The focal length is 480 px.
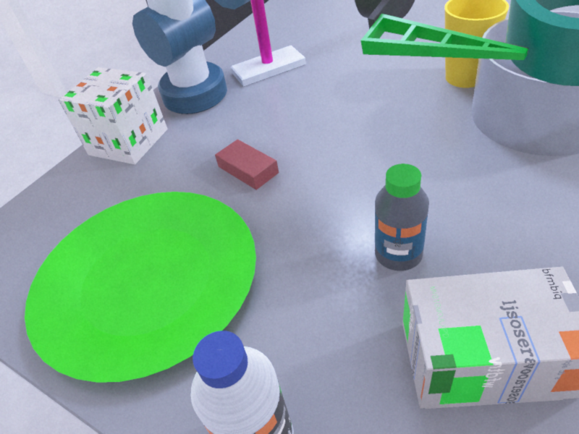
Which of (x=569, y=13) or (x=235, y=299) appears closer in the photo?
(x=235, y=299)

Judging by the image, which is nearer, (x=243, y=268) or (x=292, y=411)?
(x=292, y=411)

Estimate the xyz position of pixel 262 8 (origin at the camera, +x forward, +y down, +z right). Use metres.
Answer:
(0.695, -0.303, -0.039)

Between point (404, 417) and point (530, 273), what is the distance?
0.148 meters

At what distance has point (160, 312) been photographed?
46.6cm

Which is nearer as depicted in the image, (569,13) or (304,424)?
(304,424)

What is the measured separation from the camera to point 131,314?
0.469 metres

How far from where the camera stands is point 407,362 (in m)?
0.404

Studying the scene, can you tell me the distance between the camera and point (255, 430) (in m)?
0.297

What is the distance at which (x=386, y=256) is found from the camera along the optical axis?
1.513 feet

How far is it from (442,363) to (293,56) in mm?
569

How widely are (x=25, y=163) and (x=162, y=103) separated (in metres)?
1.293

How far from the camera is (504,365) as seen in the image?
0.325m

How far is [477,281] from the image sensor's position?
1.213 feet

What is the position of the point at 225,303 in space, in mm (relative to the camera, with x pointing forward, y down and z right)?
(454, 82, -61)

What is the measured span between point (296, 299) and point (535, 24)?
29.7cm

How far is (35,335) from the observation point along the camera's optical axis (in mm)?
453
